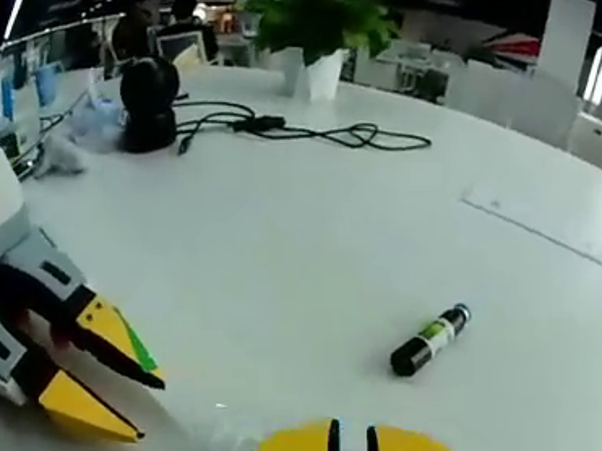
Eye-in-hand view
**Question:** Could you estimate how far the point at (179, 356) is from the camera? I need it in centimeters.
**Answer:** 18.9 centimeters

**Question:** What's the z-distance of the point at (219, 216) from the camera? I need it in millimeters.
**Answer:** 327 millimeters

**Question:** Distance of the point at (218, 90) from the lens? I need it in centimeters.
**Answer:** 89.1 centimeters

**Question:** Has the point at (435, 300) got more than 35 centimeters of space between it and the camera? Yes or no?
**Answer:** no

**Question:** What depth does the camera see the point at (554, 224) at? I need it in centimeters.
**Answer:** 34.7 centimeters

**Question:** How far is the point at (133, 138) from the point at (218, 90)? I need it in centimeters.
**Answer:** 49.0 centimeters

